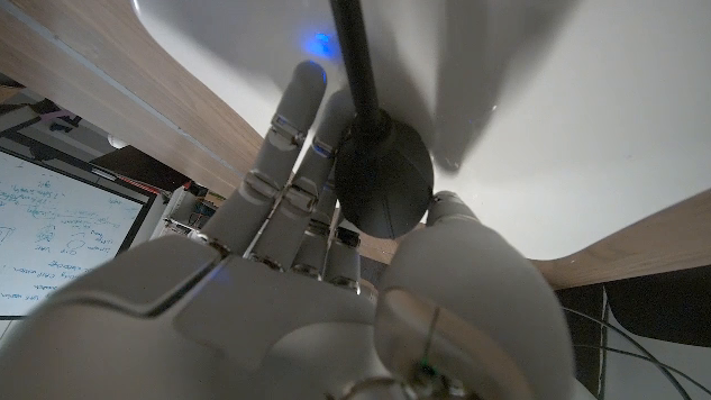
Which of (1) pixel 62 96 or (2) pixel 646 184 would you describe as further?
(1) pixel 62 96

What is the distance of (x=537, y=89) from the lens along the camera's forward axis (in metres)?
0.091

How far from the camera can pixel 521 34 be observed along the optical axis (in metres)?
0.078

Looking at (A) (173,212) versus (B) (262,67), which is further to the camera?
(A) (173,212)

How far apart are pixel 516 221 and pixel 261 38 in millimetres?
178

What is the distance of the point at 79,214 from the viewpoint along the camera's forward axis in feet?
4.718

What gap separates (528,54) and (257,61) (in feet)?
0.374

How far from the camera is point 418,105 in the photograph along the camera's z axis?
11.6 cm

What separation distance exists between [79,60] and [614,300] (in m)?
1.794

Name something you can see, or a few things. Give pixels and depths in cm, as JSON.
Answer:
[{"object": "plate", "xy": [580, 121], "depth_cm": 9.6}]

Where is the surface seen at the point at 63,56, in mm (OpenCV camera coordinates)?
(-251, -113, 211)

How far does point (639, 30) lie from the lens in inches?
2.70

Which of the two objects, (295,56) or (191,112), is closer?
(295,56)

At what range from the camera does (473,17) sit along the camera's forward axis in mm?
78

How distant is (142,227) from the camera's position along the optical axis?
5.833ft

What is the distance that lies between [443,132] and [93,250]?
2.219 meters

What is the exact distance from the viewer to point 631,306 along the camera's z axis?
1087mm

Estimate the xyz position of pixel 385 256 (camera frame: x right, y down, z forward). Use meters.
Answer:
(0.076, 0.134, 0.631)
